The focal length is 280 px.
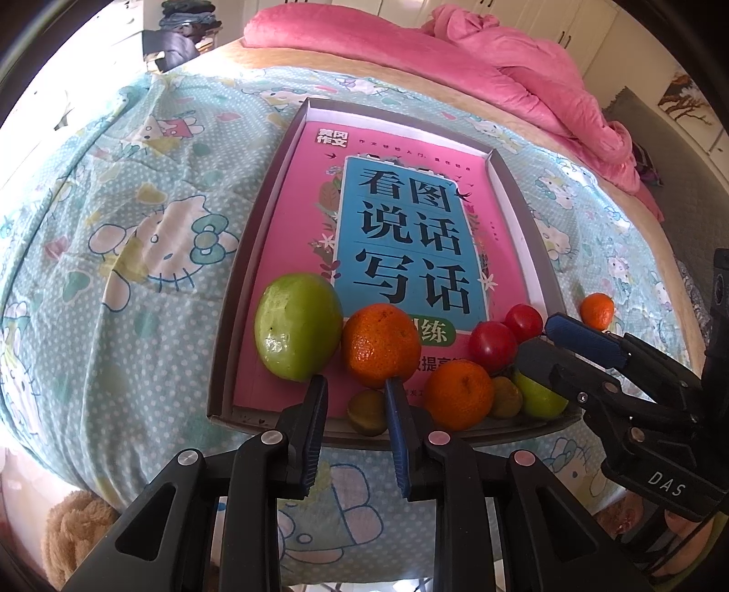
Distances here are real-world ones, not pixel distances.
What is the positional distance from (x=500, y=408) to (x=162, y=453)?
0.189 metres

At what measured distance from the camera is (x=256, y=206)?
0.510ft

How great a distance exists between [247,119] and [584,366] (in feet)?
1.148

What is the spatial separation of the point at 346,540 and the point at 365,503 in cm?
2.6

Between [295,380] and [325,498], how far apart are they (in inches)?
2.72

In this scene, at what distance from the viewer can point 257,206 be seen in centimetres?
15.7

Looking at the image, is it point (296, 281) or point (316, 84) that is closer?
point (296, 281)

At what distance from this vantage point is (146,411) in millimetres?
115

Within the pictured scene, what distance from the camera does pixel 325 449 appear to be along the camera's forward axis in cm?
13.6

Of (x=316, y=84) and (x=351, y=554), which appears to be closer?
(x=351, y=554)

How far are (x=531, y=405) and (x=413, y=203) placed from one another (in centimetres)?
17.9

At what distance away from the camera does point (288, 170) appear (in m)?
0.209

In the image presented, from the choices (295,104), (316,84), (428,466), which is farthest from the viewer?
(316,84)

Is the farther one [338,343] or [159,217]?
[159,217]

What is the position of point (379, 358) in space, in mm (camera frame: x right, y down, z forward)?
(9, 21, 124)

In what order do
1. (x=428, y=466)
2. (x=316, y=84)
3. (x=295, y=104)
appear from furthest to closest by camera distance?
(x=316, y=84) → (x=295, y=104) → (x=428, y=466)

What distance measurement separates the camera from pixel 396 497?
0.429ft

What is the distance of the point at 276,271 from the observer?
6.60 inches

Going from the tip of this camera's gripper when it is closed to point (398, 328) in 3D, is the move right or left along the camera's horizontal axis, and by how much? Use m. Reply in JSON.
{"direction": "right", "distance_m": 0.019}

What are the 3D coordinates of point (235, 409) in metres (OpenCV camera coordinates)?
(-0.063, 0.049, 0.127)

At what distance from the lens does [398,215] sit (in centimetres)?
21.0

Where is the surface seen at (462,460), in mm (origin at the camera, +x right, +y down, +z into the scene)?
(29, 41, 67)

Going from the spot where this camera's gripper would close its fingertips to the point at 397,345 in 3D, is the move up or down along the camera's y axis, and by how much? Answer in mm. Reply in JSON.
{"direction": "up", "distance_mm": 19}

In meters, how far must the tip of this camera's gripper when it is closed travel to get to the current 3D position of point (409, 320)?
0.040

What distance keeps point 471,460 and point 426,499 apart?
0.017 meters

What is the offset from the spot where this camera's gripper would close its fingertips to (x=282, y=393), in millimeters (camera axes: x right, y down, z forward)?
(-39, 7, 7)

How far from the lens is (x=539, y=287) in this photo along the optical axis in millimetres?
201
